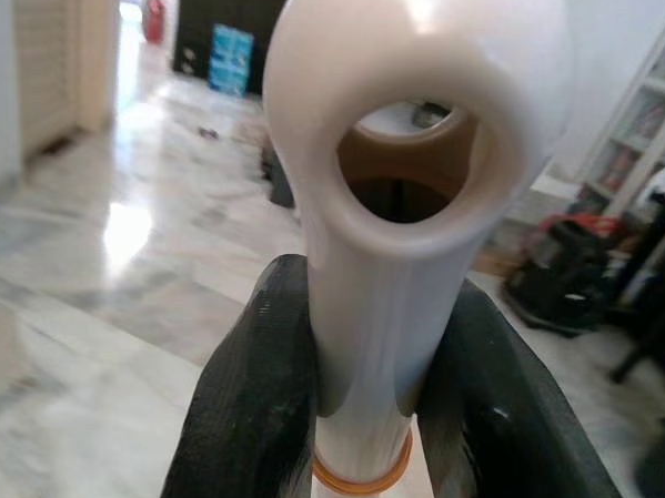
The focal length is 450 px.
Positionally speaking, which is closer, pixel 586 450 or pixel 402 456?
pixel 586 450

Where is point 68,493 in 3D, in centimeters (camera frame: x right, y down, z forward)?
(-47.8, 44.2, 82.0)

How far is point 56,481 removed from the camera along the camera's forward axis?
32.56 inches

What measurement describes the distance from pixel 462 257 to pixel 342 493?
0.066 meters

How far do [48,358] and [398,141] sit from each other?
1166 millimetres

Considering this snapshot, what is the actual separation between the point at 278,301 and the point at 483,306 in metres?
0.035

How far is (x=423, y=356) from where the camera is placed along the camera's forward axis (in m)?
0.069

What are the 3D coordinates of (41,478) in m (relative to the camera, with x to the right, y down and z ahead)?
(-0.530, 0.419, 0.826)

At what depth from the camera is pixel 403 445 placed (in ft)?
0.310

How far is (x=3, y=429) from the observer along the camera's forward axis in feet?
2.842

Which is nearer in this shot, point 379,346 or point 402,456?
point 379,346

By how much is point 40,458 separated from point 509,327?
3.397 feet

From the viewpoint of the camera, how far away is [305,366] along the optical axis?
0.210 feet

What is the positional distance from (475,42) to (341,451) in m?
0.076

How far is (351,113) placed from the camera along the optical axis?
6.0 centimetres

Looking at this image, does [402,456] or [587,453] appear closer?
[587,453]

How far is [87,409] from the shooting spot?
936 millimetres

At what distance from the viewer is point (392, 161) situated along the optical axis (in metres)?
0.066

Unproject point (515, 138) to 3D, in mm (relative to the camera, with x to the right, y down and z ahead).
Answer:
(25, -15, 62)

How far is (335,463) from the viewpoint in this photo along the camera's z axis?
0.093 metres

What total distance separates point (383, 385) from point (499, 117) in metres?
0.043
